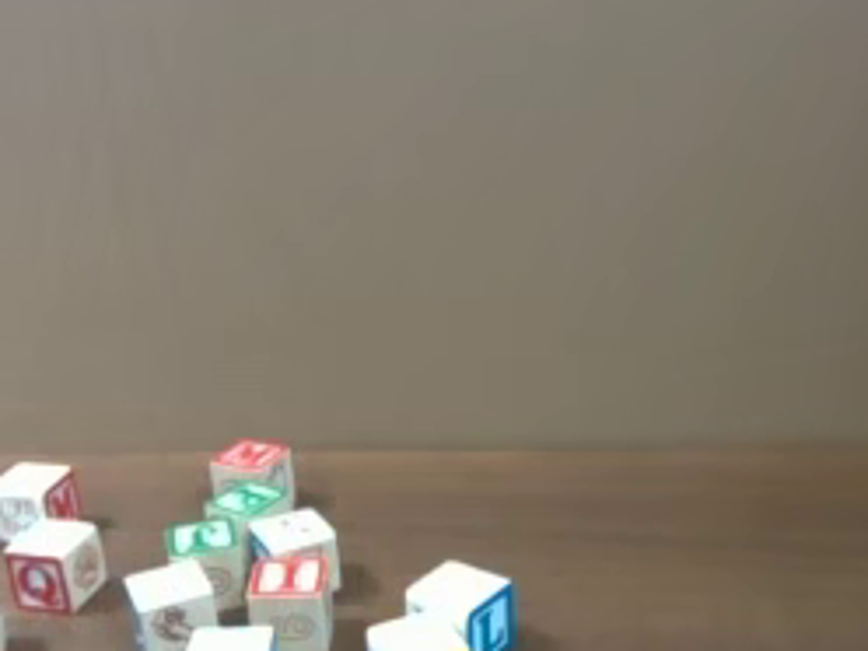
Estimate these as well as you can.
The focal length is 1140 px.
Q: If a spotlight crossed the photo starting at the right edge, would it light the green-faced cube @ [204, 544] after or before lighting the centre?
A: after
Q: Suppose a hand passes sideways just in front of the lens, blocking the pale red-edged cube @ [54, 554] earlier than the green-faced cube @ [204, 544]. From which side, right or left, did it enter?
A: left
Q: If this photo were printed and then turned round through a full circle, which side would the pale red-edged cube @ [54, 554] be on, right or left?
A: left
